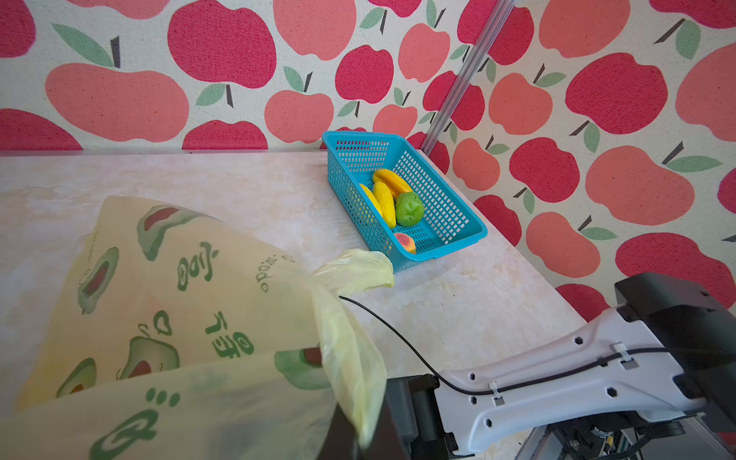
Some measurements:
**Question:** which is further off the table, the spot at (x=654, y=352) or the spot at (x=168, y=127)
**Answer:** The spot at (x=654, y=352) is higher.

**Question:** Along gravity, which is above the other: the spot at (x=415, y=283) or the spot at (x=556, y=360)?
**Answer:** The spot at (x=556, y=360) is higher.

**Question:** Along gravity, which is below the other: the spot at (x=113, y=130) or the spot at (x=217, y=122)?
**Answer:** The spot at (x=113, y=130) is lower.

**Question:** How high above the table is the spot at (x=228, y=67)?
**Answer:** It's 15.0cm up.

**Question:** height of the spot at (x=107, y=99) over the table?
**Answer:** Its height is 7.4cm.

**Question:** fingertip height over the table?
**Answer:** I'd estimate 28.2cm.

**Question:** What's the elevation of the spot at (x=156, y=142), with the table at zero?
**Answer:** Its height is 0.0cm.

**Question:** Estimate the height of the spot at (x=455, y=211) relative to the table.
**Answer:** Its height is 8.2cm.

